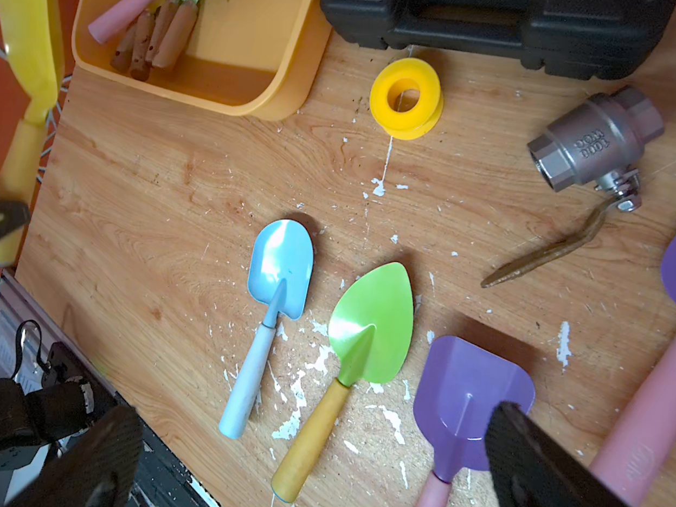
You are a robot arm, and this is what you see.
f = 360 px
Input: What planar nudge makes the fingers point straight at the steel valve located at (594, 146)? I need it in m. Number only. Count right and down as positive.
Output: [+0.171, -0.024]
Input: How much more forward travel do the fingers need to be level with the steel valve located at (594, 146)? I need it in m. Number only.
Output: 0.158
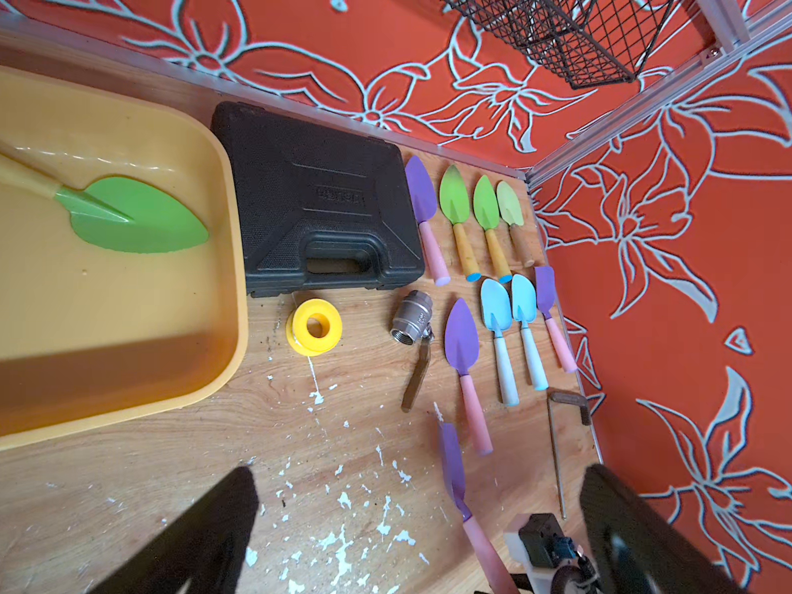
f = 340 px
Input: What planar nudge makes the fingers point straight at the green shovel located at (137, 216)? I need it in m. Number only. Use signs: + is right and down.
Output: [-0.266, -0.002]
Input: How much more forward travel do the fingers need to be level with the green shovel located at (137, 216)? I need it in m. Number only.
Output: 0.254
